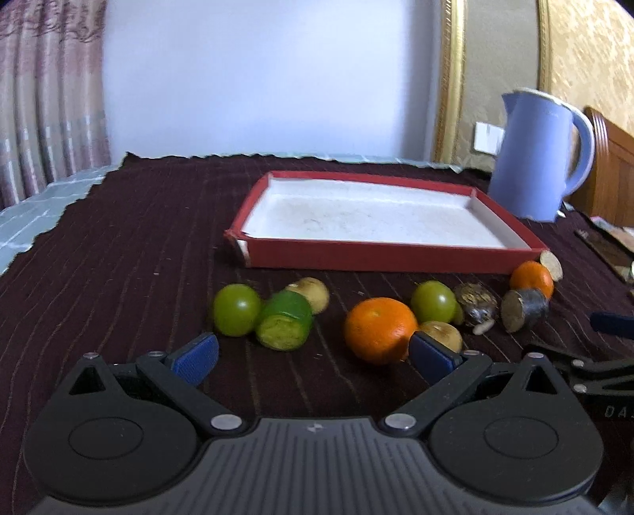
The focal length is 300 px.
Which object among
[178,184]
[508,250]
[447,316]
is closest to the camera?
[447,316]

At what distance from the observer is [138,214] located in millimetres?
344

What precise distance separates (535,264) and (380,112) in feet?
2.59

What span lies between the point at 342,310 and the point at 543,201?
0.44 m

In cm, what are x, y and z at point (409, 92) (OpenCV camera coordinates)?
(30.1, -54.0, 78.9)

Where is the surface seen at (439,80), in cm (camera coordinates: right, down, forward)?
(35.9, -52.8, 68.0)

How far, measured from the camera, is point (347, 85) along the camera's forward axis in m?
0.80

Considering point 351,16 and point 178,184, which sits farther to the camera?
point 351,16

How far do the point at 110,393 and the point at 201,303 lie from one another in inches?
5.91

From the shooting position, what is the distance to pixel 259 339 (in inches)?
6.87

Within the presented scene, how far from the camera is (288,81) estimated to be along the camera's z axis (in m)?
0.81

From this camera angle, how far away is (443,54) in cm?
62.7

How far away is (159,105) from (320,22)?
62.2 centimetres

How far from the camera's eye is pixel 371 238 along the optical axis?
0.31m

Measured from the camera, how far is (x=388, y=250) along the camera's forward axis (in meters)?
0.24

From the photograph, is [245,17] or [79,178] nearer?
[79,178]

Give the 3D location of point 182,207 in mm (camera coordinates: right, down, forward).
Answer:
(-176, -75, 366)

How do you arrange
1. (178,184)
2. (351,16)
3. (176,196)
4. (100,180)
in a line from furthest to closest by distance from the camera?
(351,16)
(100,180)
(178,184)
(176,196)

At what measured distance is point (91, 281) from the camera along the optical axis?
0.22 metres

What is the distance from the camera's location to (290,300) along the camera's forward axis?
0.586 feet

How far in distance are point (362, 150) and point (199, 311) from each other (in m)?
0.85

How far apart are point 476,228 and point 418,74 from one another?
27.09 inches

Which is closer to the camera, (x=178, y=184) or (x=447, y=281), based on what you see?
(x=447, y=281)
